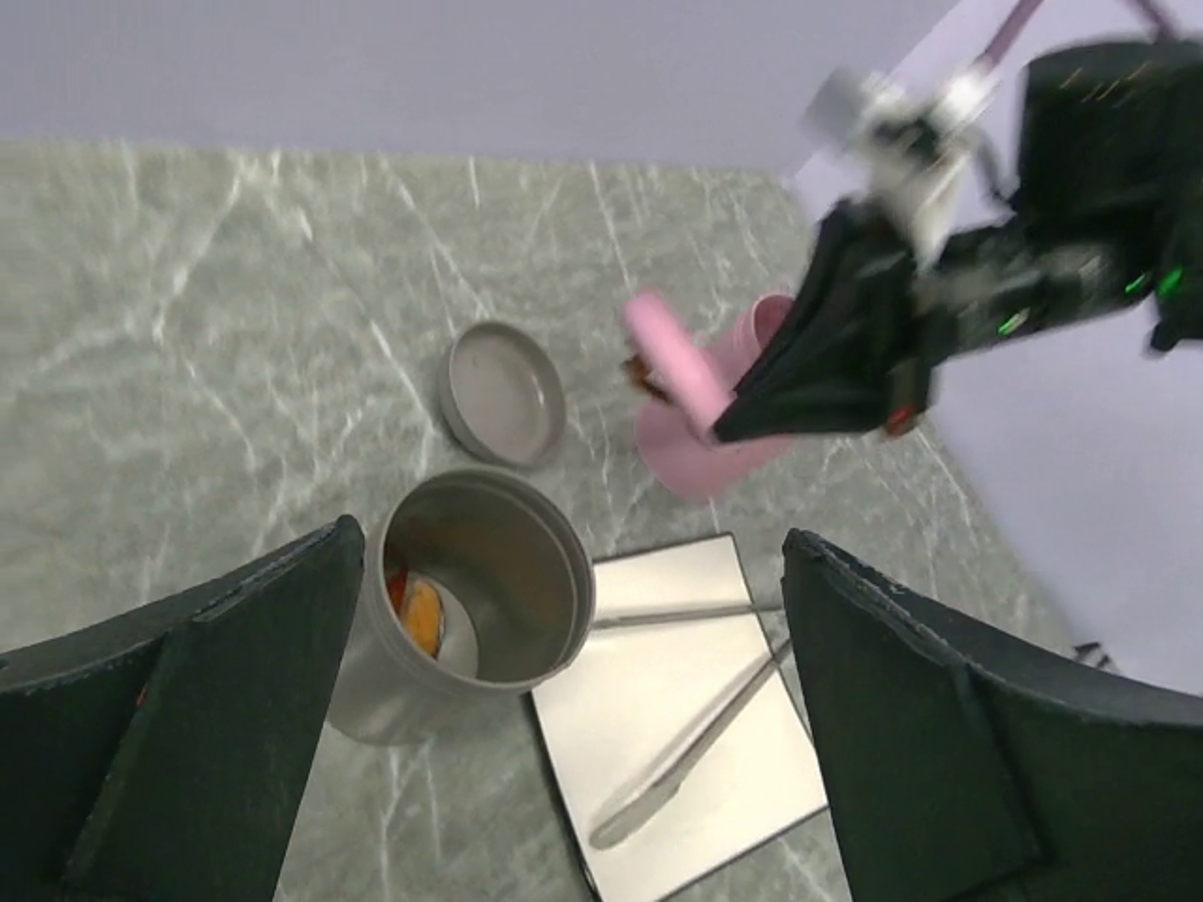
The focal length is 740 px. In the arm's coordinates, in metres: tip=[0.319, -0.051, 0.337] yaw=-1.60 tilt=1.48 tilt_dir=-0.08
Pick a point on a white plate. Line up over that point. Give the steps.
White plate: pixel (621, 696)
Going straight down, the gripper lands at: (298, 784)
Error right in the picture ≈ 0.192 m
Error up in the picture ≈ 0.073 m
Picture right, in the arm's axes = (cos(yaw), sin(yaw)) = (cos(-1.60), sin(-1.60)) = (-0.029, -1.000)
Picture up, in the arm's axes = (-sin(yaw), cos(yaw)) = (1.000, -0.029)
Move = error right × picture right + error up × picture up = 0.192 × (-0.029, -1.000) + 0.073 × (1.000, -0.029) = (0.067, -0.194) m
Target = tip + move = (0.319, -0.051) + (0.067, -0.194) = (0.386, -0.245) m
Distance to move = √(0.067² + (-0.194)²) = 0.205 m
Lined up to begin with (within 0.02 m)? 0.205 ≥ 0.02, so no
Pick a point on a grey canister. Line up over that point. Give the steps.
Grey canister: pixel (527, 564)
Going straight down, the gripper lands at: (298, 784)
Error right in the picture ≈ 0.077 m
Error up in the picture ≈ 0.101 m
Picture right, in the arm's axes = (cos(yaw), sin(yaw)) = (cos(-1.60), sin(-1.60)) = (-0.029, -1.000)
Picture up, in the arm's axes = (-sin(yaw), cos(yaw)) = (1.000, -0.029)
Move = error right × picture right + error up × picture up = 0.077 × (-0.029, -1.000) + 0.101 × (1.000, -0.029) = (0.099, -0.080) m
Target = tip + move = (0.319, -0.051) + (0.099, -0.080) = (0.418, -0.131) m
Distance to move = √(0.099² + (-0.080)²) = 0.127 m
Lined up to begin with (within 0.02 m)? 0.127 ≥ 0.02, so no
